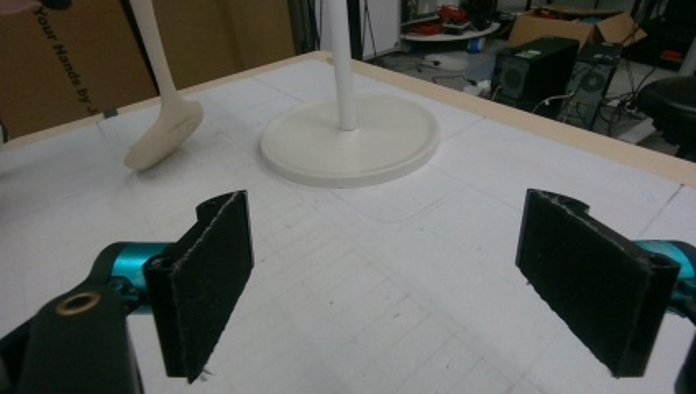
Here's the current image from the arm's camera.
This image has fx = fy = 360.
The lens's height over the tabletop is 20 cm.
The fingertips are 13 cm off the tabletop.
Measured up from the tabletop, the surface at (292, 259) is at 0 cm.
